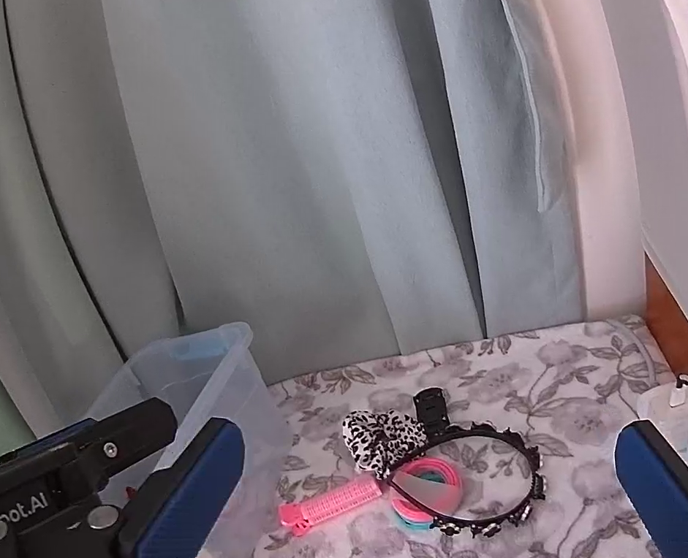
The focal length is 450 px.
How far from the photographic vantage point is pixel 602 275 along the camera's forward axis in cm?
48.8

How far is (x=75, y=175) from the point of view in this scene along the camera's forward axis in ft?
1.555

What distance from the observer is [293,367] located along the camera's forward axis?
2.054 ft

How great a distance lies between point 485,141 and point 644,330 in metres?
0.297

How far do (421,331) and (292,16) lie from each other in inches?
15.38

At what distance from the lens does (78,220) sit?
49.3 centimetres

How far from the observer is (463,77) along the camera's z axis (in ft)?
1.206

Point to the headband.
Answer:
(495,487)

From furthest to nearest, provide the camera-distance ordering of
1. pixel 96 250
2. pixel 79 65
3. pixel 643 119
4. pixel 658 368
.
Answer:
pixel 96 250 → pixel 79 65 → pixel 658 368 → pixel 643 119

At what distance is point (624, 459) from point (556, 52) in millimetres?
436

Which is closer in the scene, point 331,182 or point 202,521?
point 202,521

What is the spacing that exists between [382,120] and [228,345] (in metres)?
0.300

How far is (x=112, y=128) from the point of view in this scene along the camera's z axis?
1.547 feet

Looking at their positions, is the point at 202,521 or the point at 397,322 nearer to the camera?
the point at 202,521

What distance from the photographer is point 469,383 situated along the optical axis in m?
0.498

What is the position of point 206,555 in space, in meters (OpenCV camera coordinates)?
(-0.135, 0.243, 0.336)

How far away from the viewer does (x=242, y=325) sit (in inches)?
19.37

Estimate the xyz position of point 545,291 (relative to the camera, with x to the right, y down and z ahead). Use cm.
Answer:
(24.0, 1.5, 49.8)
